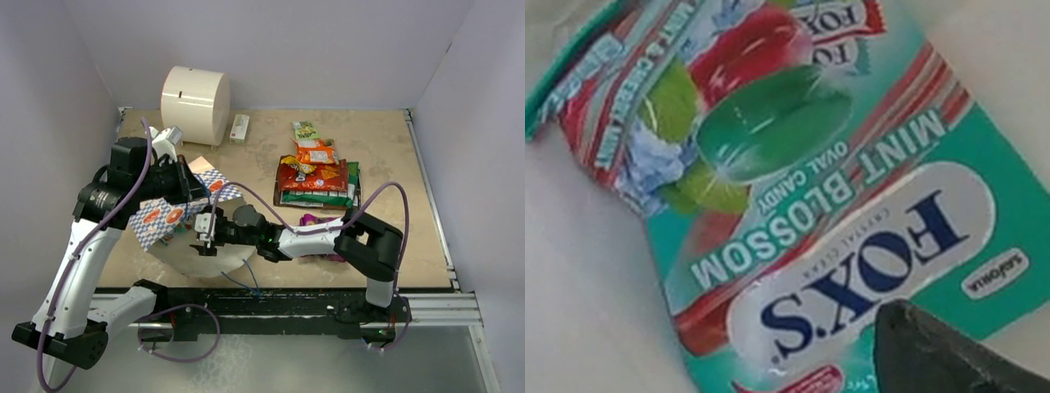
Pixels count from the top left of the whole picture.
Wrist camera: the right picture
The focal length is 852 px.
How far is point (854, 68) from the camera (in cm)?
25.9
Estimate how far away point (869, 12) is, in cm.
26.2
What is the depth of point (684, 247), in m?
0.263
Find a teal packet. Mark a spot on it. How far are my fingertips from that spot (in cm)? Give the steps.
Where the fingertips would meet: at (655, 319), depth ≈ 15.0 cm
Teal packet: at (821, 221), depth ≈ 26.1 cm
Forward = object depth - fingertip depth = 26.1 - 15.0 = 11.1 cm
Right of the fingertips ≈ 5.0 cm
Down from the fingertips ≈ -1.8 cm
Total distance = √(forward² + right² + down²) = √(11.1² + 5.0² + (-1.8)²) = 12.3 cm
